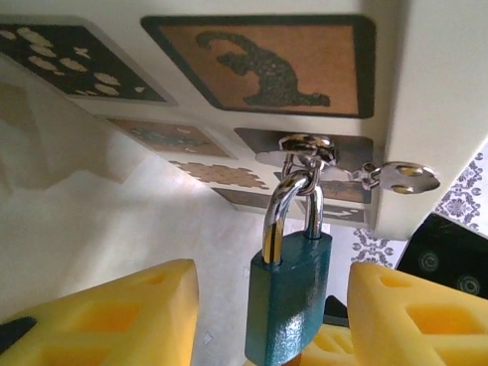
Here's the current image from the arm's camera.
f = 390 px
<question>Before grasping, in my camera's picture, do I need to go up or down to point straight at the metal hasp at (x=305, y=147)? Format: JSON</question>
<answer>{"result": "up"}</answer>
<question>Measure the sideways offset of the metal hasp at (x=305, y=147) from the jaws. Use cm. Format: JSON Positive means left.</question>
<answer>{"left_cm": -0.6}</answer>
